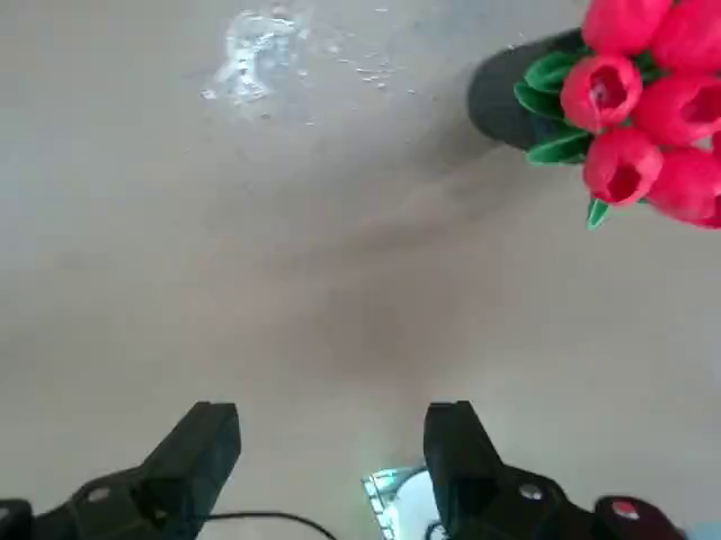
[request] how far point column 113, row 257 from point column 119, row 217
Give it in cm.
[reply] 5.4 centimeters
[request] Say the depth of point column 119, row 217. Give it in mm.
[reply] 529 millimeters
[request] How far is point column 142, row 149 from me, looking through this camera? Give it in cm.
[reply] 49.9 centimeters
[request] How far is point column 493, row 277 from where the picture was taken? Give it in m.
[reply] 0.568 meters
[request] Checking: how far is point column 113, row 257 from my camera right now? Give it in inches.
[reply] 21.6 inches
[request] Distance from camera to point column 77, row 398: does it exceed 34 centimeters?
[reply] yes
